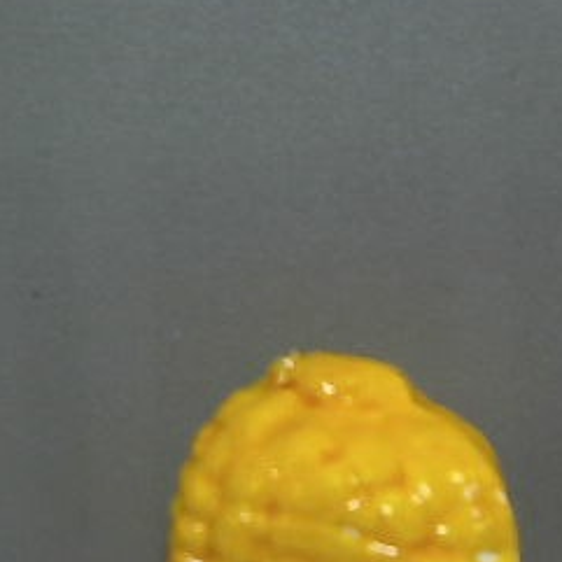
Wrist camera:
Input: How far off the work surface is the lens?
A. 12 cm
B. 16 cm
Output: B. 16 cm
